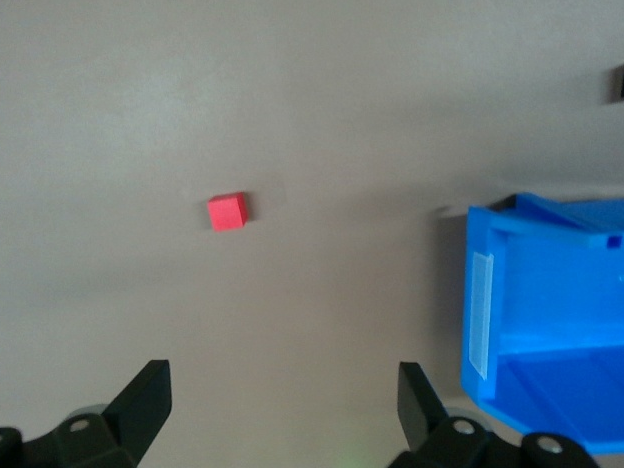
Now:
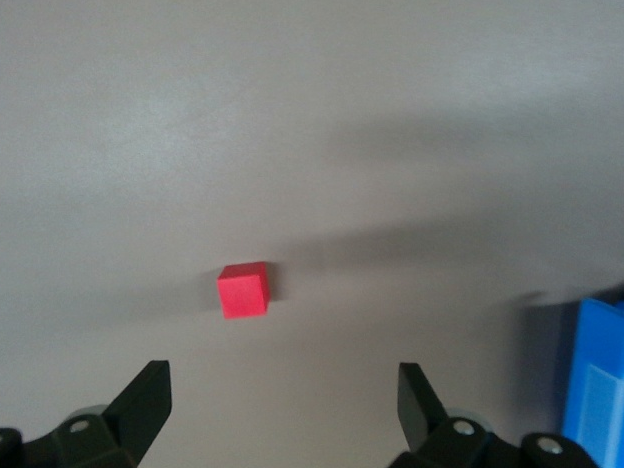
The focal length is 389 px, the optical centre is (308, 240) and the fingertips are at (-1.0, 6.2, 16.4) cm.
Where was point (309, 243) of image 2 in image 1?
[273, 176]
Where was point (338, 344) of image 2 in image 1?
[300, 250]
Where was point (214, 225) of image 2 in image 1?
[204, 166]
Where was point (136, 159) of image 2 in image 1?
[145, 119]
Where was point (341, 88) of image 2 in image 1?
[289, 59]
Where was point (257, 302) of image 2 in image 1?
[237, 217]
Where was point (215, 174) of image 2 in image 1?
[202, 128]
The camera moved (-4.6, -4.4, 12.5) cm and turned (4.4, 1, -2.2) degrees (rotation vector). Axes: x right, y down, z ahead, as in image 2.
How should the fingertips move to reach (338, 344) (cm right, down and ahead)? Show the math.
Match in image 1: (300, 250)
Lens distortion: small
Corrected for the turn = (300, 250) rotated by (-4.4, -1, 2.2) degrees = (292, 280)
Disparity in y = 280 - 344 = -64 px
Pixels from centre = 280 - 240 = 40 px
Depth = (focal length * move down - pixels from centre * move ahead) / disparity = (389 * (-4.4) - 40 * 12.5) / (-64) = (-1711.6 - 500) / (-64) = -2211.6 / (-64) = 34.6 cm
Right of the camera = (x - centre x) * depth / focal length = (338 - 308) * 34.6 / 389 = 2.7 cm
Down from the camera = (y - centre y) * depth / focal length = (344 - 240) * 34.6 / 389 = 9.3 cm
From the fingertips = (right, down, depth) - fingertips = (2.7, 9.3, 34.6) - (-1.0, 6.2, 16.4) = (3.7, 3.1, 18.2) cm
Would closing now pinch that exact spot? no
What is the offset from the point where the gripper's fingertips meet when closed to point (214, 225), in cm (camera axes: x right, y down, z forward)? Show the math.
Match in image 1: (204, 166)
Lens distortion: small
Corrected for the turn = (204, 166) rotated by (-4.4, -1, 2.2) degrees = (200, 192)
Disparity in y = 192 - 225 = -33 px
Pixels from centre = 192 - 240 = -48 px
Depth = (focal length * move down - pixels from centre * move ahead) / disparity = (389 * (-4.4) - (-48) * 12.5) / (-33) = (-1711.6 - (-600)) / (-33) = -1111.6 / (-33) = 33.7 cm
Right of the camera = (x - centre x) * depth / focal length = (214 - 308) * 33.7 / 389 = -8.1 cm
Down from the camera = (y - centre y) * depth / focal length = (225 - 240) * 33.7 / 389 = -1.3 cm
From the fingertips = (right, down, depth) - fingertips = (-8.1, -1.3, 33.7) - (-1.0, 6.2, 16.4) = (-7.1, -7.5, 17.3) cm
Would closing now pinch that exact spot? no
